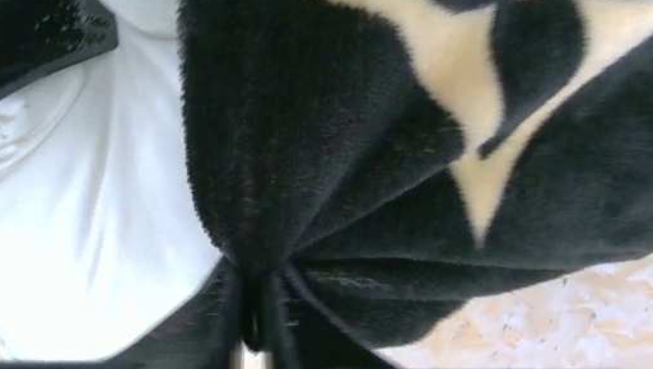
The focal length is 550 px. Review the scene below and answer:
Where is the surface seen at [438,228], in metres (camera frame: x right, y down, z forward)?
(0.036, 0.014, 0.186)

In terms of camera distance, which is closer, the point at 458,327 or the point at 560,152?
the point at 560,152

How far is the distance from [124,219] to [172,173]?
2.6 centimetres

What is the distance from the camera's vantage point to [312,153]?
5.66 inches

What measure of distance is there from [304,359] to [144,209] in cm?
14.1

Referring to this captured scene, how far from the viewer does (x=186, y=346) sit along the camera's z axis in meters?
0.080

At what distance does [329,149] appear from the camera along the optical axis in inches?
5.75

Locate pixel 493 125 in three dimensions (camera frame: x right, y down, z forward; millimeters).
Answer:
(52, -19, 179)

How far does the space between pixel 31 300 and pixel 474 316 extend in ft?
0.772

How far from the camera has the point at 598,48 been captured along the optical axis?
0.592ft

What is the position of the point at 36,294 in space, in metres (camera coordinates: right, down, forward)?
(-0.115, 0.044, 0.206)

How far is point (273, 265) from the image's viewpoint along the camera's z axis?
0.407 feet

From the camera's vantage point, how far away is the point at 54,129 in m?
0.187

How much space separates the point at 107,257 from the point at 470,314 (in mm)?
211

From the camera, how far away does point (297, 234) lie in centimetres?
13.6

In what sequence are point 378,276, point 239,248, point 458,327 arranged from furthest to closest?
point 458,327 → point 378,276 → point 239,248

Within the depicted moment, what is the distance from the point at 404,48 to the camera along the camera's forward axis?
16.2cm

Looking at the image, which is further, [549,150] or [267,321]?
[549,150]

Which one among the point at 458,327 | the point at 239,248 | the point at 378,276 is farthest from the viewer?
the point at 458,327

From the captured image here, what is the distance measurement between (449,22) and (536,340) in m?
0.235

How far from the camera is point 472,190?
0.186 metres

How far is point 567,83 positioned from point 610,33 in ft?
0.064

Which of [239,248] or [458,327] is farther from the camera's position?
[458,327]
